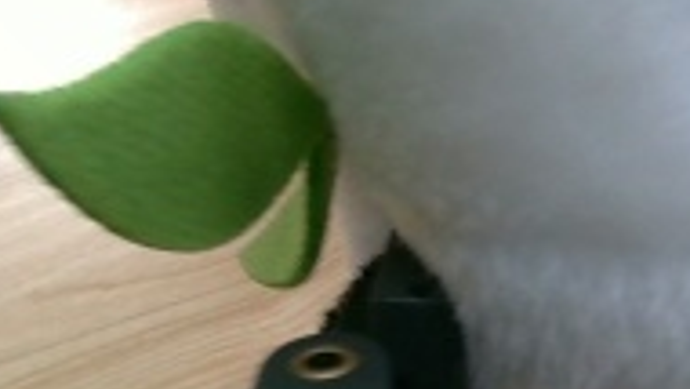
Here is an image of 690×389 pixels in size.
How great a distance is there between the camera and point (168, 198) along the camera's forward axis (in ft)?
0.263

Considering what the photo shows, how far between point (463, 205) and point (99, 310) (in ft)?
0.504

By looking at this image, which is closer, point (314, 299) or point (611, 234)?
point (611, 234)

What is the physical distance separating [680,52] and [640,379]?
0.033 meters

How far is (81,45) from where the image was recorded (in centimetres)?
28.2

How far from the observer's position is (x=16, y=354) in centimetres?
19.8

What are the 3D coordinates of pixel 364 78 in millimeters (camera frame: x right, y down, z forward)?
(2, -10, 72)

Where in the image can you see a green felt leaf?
[168,147]

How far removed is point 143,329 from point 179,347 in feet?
0.034

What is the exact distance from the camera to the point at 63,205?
0.232 meters

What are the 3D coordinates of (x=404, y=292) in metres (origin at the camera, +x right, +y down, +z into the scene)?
(0.006, 0.010, 0.078)

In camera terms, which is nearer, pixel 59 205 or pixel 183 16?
pixel 59 205

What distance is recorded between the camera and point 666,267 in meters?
0.069

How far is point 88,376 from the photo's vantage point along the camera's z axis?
0.639ft

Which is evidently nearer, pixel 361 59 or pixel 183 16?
pixel 361 59

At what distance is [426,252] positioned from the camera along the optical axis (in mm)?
81

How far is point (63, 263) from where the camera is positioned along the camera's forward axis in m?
0.218
